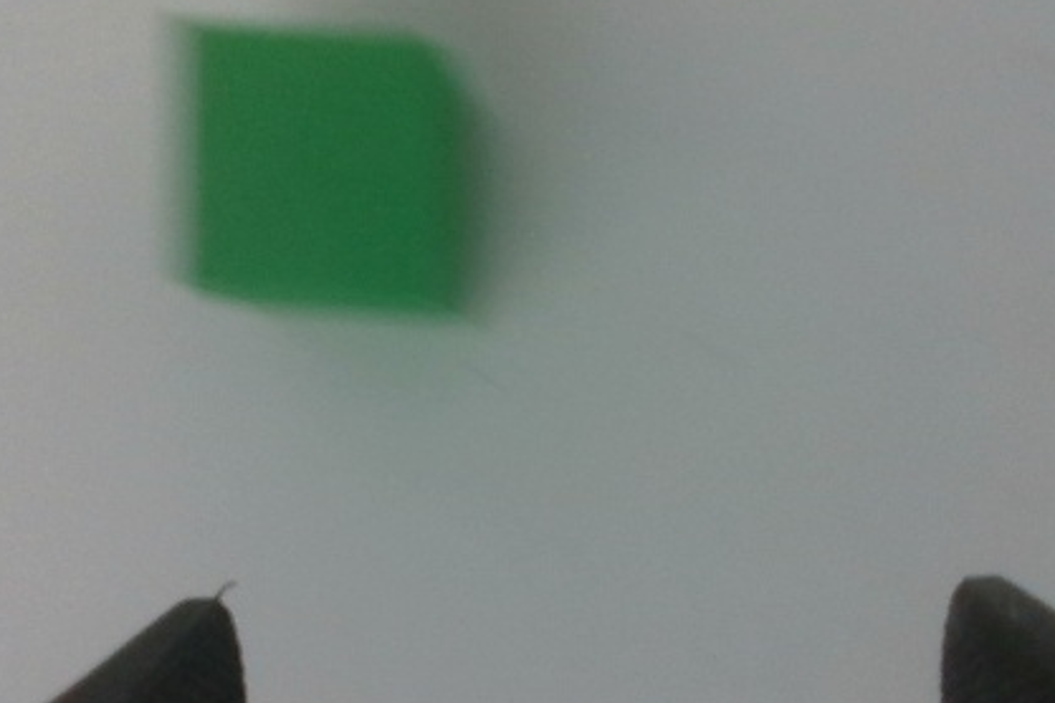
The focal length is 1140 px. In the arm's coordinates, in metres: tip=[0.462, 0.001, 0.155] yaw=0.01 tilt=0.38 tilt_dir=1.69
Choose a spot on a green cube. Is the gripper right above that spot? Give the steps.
Green cube: pixel (332, 168)
Spot straight below the gripper: (610, 511)
Error right in the picture ~ -0.046 m
Error up in the picture ~ 0.069 m
Picture right, in the arm's axes = (cos(yaw), sin(yaw)) = (cos(0.01), sin(0.01)) = (1.000, 0.010)
Picture up, in the arm's axes = (-sin(yaw), cos(yaw)) = (-0.010, 1.000)
Move = error right * picture right + error up * picture up = -0.046 * (1.000, 0.010) + 0.069 * (-0.010, 1.000) = (-0.047, 0.069) m
Goal = tip + move = (0.462, 0.001) + (-0.047, 0.069) = (0.415, 0.070) m
Distance to move = sqrt((-0.047)**2 + 0.069**2) = 0.083 m
Lined up (within 0.02 m)? 0.083 >= 0.02, so no
